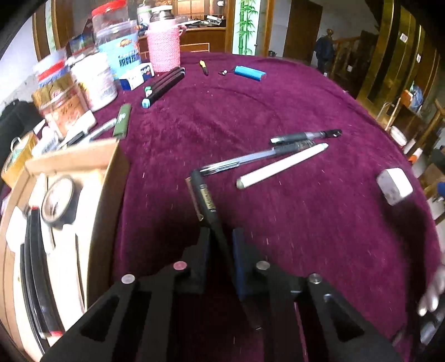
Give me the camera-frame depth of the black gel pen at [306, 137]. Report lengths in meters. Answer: The camera is separated from the black gel pen at [306, 137] by 0.191 meters.
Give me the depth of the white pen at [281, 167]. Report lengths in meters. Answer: The camera is separated from the white pen at [281, 167] by 0.165 meters.
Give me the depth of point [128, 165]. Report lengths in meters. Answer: The camera is separated from point [128, 165] by 0.152 meters.
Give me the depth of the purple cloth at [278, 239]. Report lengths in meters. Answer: The camera is separated from the purple cloth at [278, 239] by 0.127 meters.
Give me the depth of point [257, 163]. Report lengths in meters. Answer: The camera is separated from point [257, 163] by 0.171 meters.
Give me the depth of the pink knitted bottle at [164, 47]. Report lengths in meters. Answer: The camera is separated from the pink knitted bottle at [164, 47] by 0.280 meters.
